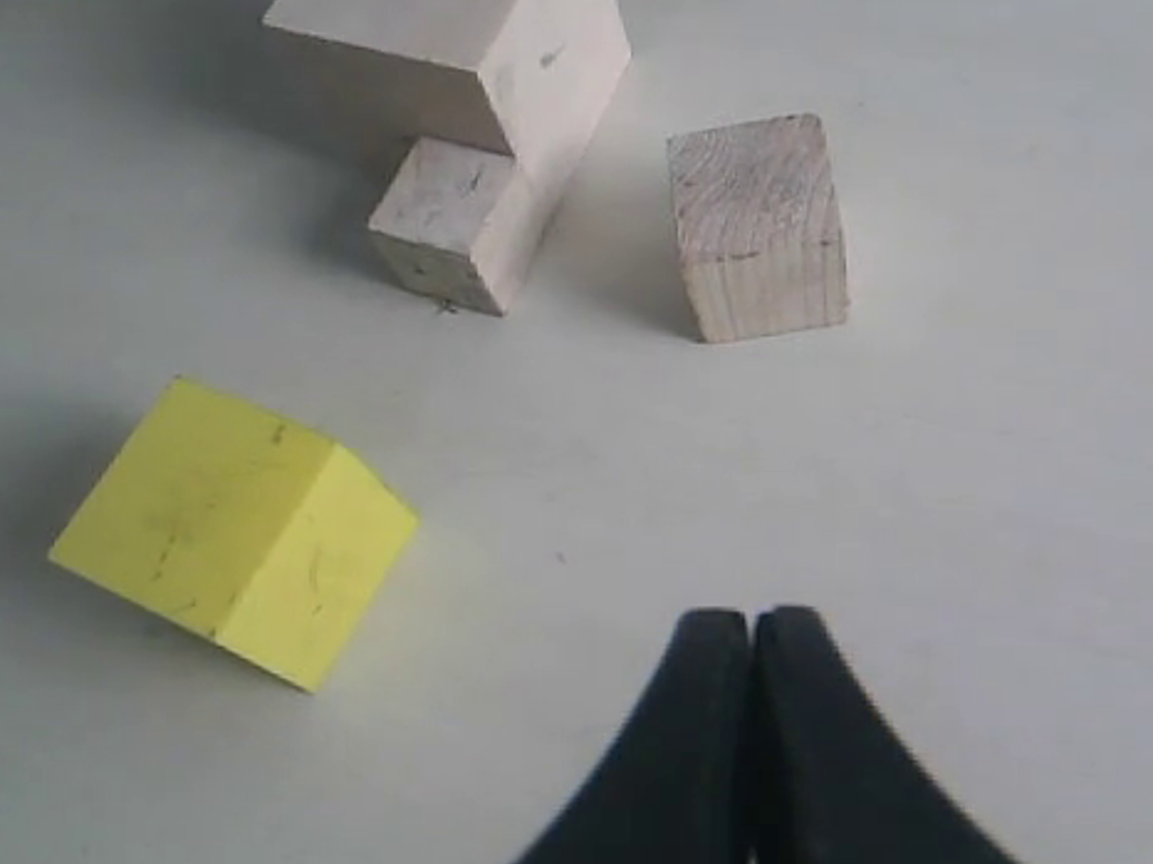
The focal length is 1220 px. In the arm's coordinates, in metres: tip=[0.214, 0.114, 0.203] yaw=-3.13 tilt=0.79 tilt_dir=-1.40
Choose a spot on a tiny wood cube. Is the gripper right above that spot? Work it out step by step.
Tiny wood cube: at (753, 184)
Where the gripper would land: (853, 840)
Offset right in the picture ≈ -0.023 m
Offset up in the picture ≈ 0.183 m
Picture right, in the arm's axes = (cos(yaw), sin(yaw)) = (cos(-3.13), sin(-3.13)) = (-1.000, -0.012)
Picture up, in the arm's axes = (-sin(yaw), cos(yaw)) = (0.012, -1.000)
Move = offset right * picture right + offset up * picture up = -0.023 * (-1.000, -0.012) + 0.183 * (0.012, -1.000) = (0.025, -0.183) m
Goal = tip + move = (0.214, 0.114) + (0.025, -0.183) = (0.239, -0.069) m
Distance to move = sqrt(0.025^2 + (-0.183)^2) = 0.185 m
Lined up (within 0.02 m)? 0.185 >= 0.02, so no
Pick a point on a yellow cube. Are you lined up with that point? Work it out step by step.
Yellow cube: at (231, 518)
Where the gripper would land: (853, 840)
Offset right in the picture ≈ -0.162 m
Offset up in the picture ≈ 0.077 m
Picture right, in the arm's axes = (cos(yaw), sin(yaw)) = (cos(-3.13), sin(-3.13)) = (-1.000, -0.012)
Picture up, in the arm's axes = (-sin(yaw), cos(yaw)) = (0.012, -1.000)
Move = offset right * picture right + offset up * picture up = -0.162 * (-1.000, -0.012) + 0.077 * (0.012, -1.000) = (0.163, -0.075) m
Goal = tip + move = (0.214, 0.114) + (0.163, -0.075) = (0.377, 0.039) m
Distance to move = sqrt(0.163^2 + (-0.075)^2) = 0.179 m
Lined up (within 0.02 m)? 0.179 >= 0.02, so no
